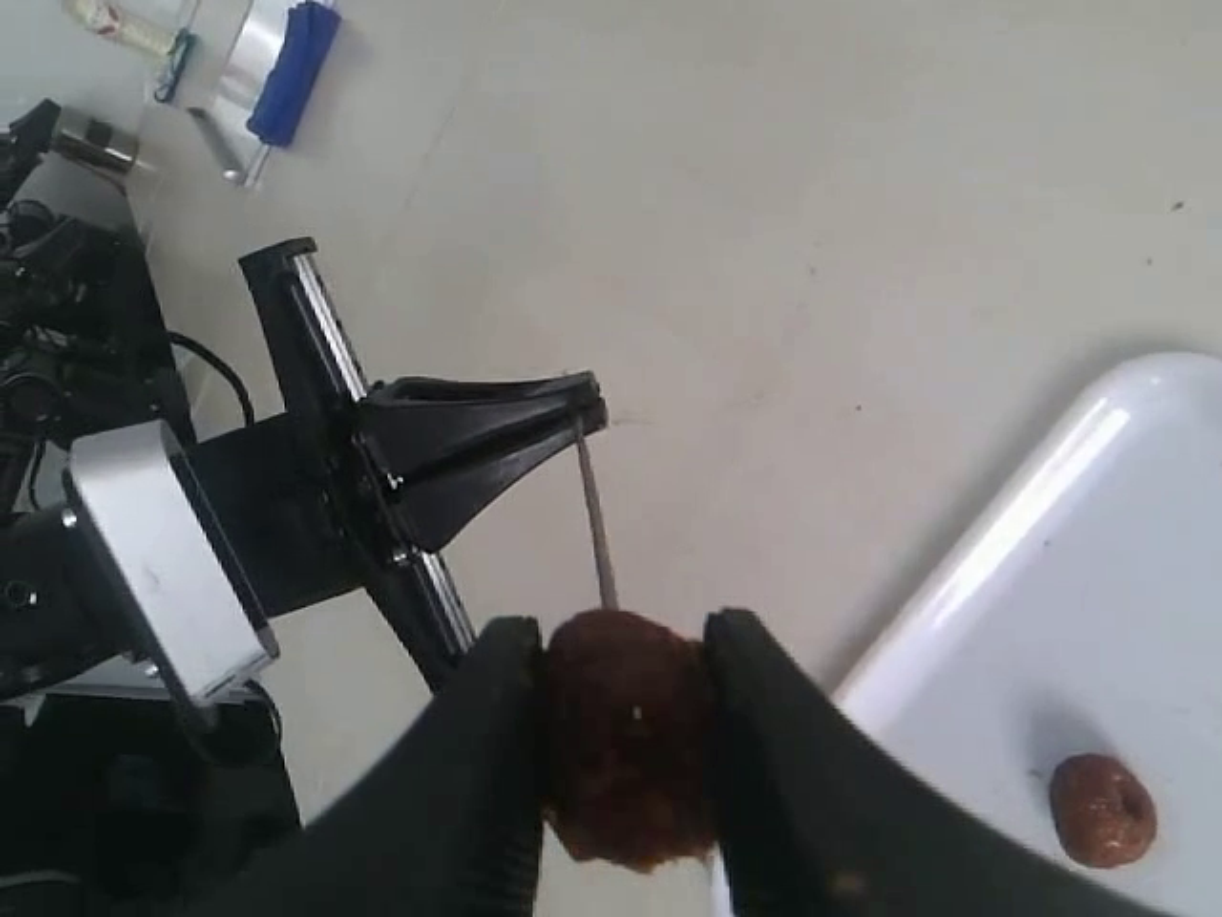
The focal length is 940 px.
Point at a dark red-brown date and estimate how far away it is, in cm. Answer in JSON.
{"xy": [629, 734], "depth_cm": 10.2}
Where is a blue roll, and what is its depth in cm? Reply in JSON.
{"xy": [296, 46], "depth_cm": 104.5}
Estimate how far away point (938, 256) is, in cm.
37.4
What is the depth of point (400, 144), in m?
0.825
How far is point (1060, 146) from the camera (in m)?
0.348
